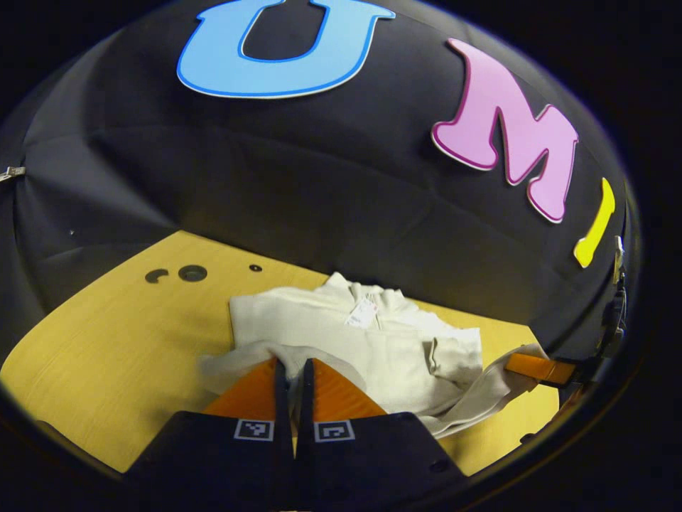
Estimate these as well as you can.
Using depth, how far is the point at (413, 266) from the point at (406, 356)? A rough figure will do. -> 0.19 metres
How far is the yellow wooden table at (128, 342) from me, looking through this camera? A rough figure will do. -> 0.17 metres
